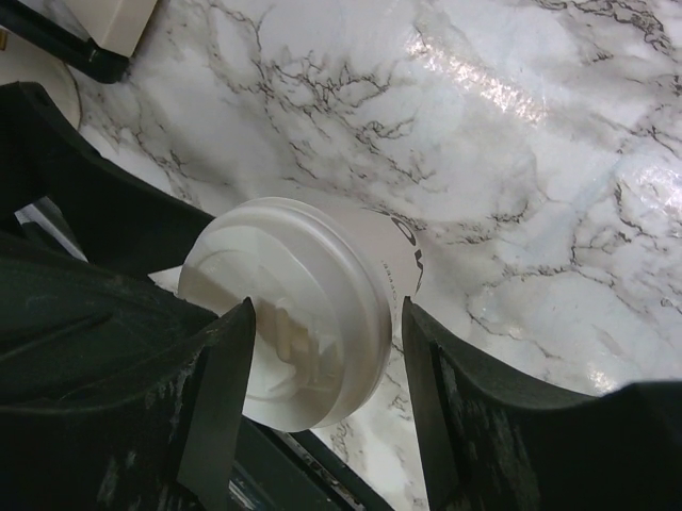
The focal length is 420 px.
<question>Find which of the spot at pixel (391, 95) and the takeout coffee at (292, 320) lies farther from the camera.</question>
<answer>The spot at pixel (391, 95).</answer>
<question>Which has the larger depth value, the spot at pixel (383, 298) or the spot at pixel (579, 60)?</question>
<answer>The spot at pixel (579, 60).</answer>
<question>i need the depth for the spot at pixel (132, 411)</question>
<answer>2.5 inches.</answer>
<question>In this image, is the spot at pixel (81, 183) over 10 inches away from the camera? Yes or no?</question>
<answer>No.</answer>
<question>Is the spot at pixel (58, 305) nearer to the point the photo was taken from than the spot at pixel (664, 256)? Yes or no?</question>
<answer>Yes.</answer>
